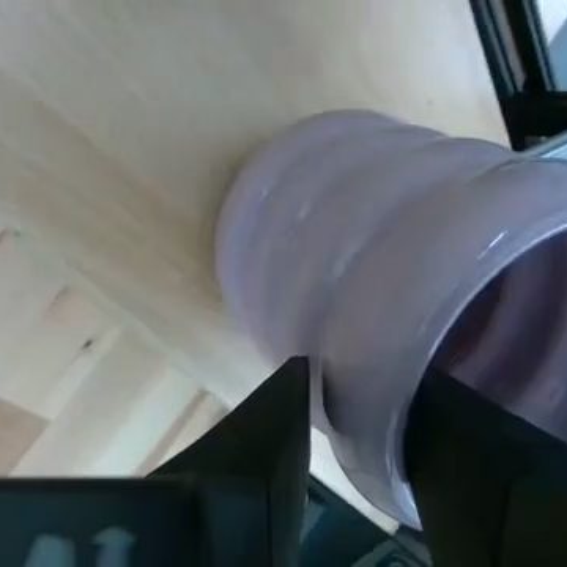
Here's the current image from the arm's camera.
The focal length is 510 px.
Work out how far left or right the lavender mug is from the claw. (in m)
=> 0.011 metres to the right
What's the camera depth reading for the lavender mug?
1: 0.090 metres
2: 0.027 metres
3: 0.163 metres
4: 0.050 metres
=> 1
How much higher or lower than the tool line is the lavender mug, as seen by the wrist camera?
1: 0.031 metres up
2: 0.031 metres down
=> 1
